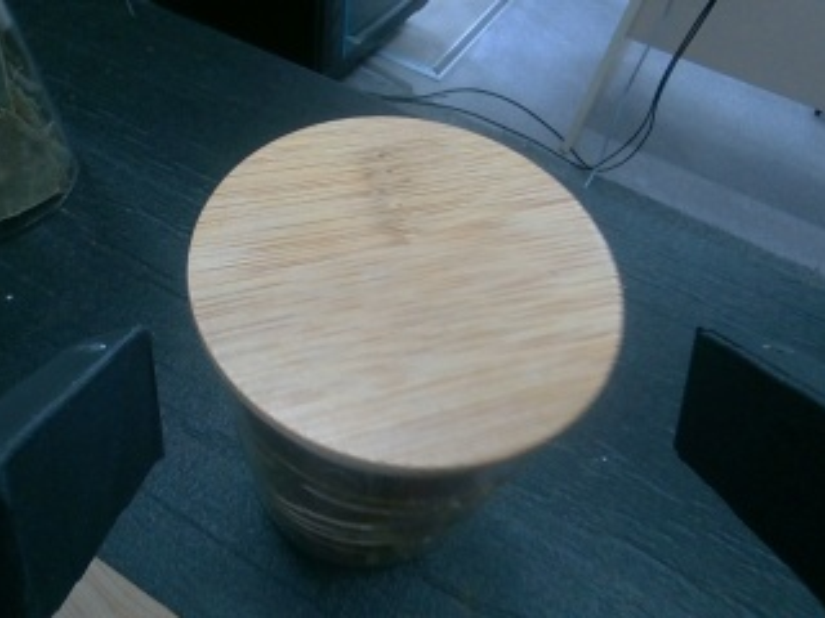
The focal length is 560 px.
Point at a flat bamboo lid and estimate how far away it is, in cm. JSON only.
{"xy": [406, 336], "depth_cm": 7.3}
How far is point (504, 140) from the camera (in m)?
1.550
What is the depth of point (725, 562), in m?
0.140
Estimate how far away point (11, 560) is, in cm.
5.9
